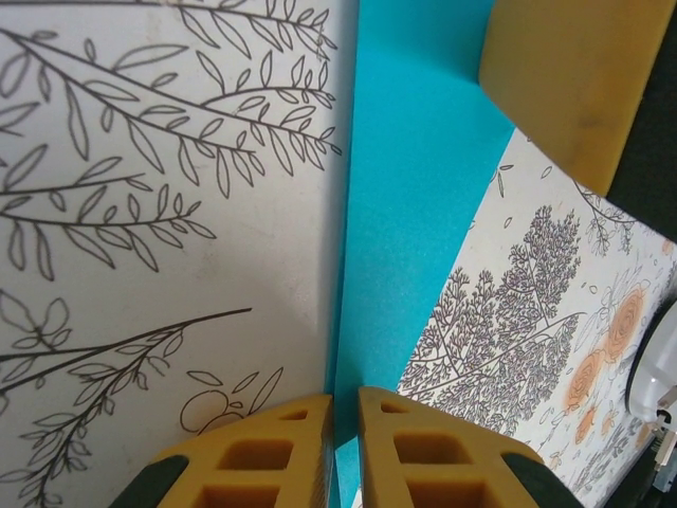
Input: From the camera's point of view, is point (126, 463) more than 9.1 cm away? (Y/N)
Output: N
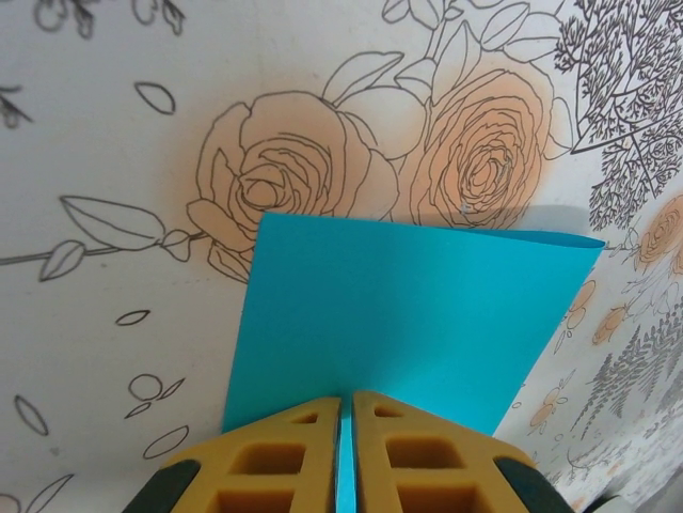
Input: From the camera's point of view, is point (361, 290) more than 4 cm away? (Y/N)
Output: Y
